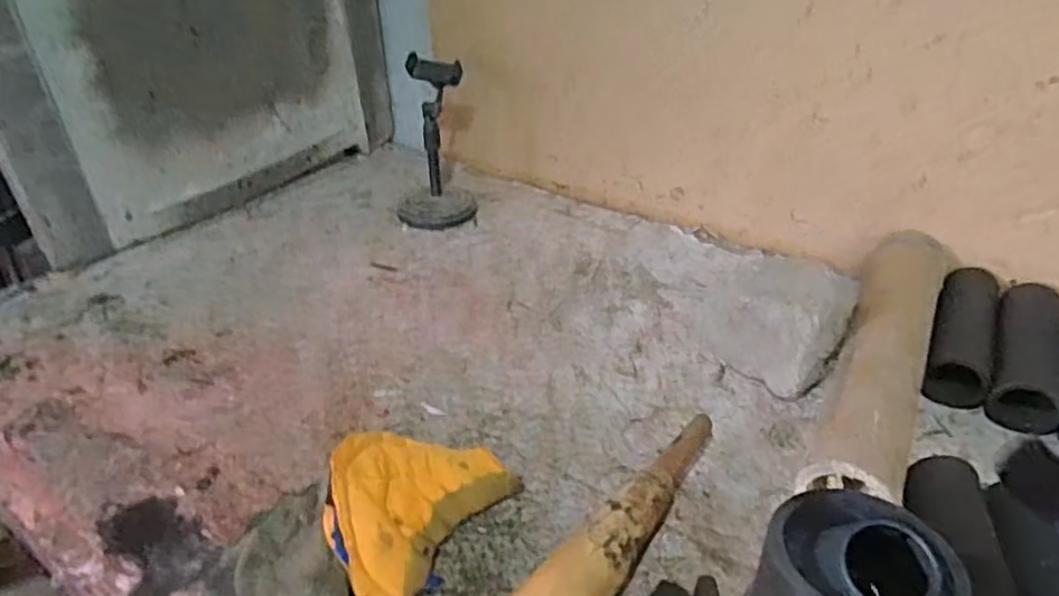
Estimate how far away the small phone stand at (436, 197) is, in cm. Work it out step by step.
Edge pixels: (445, 61), (435, 229)
Actual size ≈ 22.7 cm
Apparent size = √((445 - 435)² + (229 - 61)²) = 168 px
Focal length ≈ 700 px
Depth = focal length × actual size / apparent size = 700 × 22.7 / 168 = 94.6 cm
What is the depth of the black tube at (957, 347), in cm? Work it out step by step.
Edge pixels: (977, 267), (953, 408)
Actual size ≈ 14.0 cm
Apparent size = √((977 - 953)² + (408 - 267)²) = 143 px
Depth = focal length × actual size / apparent size = 700 × 14.0 / 143 = 68.5 cm
